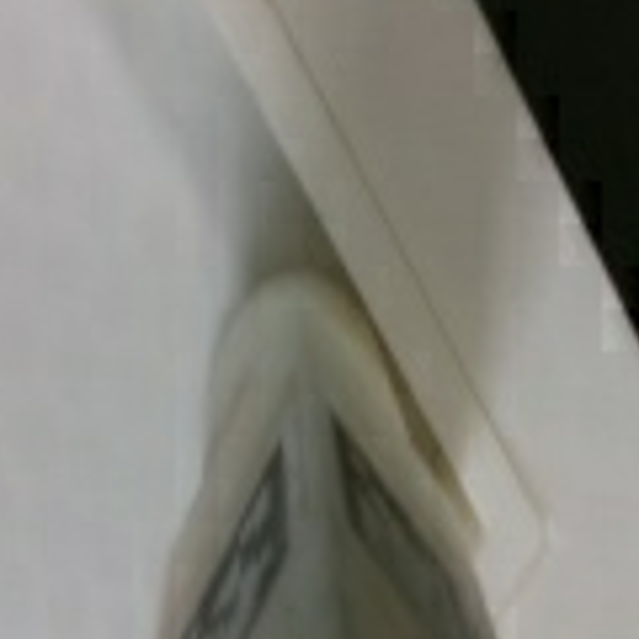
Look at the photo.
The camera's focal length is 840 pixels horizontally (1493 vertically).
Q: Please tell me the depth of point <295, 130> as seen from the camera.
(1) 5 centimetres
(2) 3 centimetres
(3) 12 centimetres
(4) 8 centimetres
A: (3)
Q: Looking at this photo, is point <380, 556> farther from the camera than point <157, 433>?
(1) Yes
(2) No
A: (2)
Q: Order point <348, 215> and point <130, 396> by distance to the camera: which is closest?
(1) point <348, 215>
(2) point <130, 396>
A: (1)
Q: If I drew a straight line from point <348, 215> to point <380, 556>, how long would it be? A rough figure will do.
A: 4 centimetres
